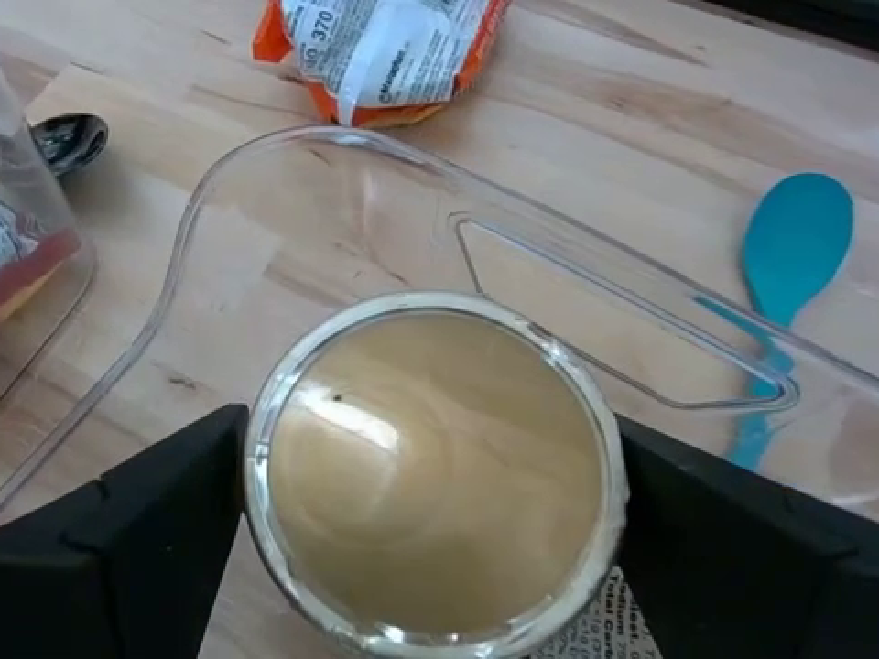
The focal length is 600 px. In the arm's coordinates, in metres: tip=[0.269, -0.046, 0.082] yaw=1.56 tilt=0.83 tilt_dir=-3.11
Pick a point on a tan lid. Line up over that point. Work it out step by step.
Tan lid: pixel (431, 456)
Going straight down, the gripper lands at: (423, 433)
Offset right in the picture: about 0.000 m
Offset up in the picture: about -0.011 m
Picture right, in the arm's axes = (cos(yaw), sin(yaw)) = (cos(1.56), sin(1.56)) = (0.011, 1.000)
Picture up, in the arm's axes = (-sin(yaw), cos(yaw)) = (-1.000, 0.011)
Move = offset right * picture right + offset up * picture up = 0.000 * (0.011, 1.000) + (-0.011) * (-1.000, 0.011) = (0.011, 0.000) m
Target = tip + move = (0.269, -0.046) + (0.011, 0.000) = (0.280, -0.046) m
Length of the move = sqrt(0.011^2 + 0.000^2) = 0.011 m
Lined up to begin with (within 0.02 m)? 0.011 < 0.02, so yes
